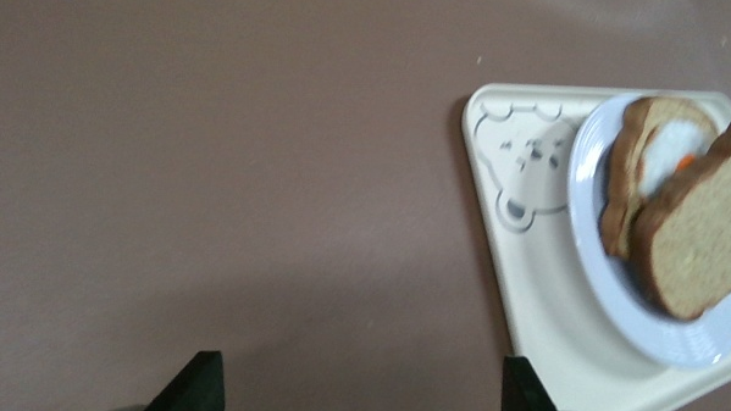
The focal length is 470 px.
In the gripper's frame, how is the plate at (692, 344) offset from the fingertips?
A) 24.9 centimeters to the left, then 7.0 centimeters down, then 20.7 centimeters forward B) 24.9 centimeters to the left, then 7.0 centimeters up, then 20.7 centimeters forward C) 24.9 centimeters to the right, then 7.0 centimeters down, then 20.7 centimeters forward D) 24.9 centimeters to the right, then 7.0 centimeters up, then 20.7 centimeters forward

C

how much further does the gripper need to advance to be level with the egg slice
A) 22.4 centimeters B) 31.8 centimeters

A

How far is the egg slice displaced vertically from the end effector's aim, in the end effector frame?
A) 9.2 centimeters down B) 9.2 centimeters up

B

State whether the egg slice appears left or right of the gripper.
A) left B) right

B

